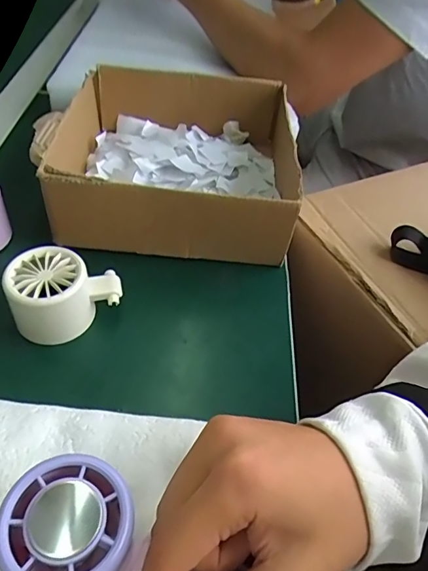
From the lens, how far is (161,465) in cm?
26.1

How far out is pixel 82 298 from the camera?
0.32 meters

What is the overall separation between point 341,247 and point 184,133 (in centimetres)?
19.6

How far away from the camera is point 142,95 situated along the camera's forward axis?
0.47 m

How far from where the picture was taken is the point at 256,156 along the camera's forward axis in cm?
47.4

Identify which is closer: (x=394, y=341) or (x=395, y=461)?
(x=395, y=461)

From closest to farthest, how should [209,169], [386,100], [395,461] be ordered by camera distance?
[395,461]
[209,169]
[386,100]

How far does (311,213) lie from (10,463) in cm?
33.1

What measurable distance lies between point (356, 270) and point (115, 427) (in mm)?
245

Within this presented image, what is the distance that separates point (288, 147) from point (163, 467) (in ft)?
0.94

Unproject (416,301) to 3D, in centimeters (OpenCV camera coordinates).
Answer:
(17.7, 1.4, 39.5)

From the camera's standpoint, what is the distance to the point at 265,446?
197 mm

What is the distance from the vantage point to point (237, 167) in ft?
1.45

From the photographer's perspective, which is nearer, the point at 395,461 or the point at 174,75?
the point at 395,461

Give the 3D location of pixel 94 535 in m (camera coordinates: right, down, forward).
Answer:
(-0.050, 0.105, 0.188)

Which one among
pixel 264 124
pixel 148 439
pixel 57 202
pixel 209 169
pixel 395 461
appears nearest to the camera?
pixel 395 461

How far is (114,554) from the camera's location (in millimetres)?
187

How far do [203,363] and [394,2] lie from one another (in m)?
0.43

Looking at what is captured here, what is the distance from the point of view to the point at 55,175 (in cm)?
32.6

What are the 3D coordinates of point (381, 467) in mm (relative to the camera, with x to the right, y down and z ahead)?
(78, 85, 211)

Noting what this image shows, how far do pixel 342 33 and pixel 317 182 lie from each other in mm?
246

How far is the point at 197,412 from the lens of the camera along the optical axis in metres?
0.39

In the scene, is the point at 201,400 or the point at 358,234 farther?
the point at 358,234
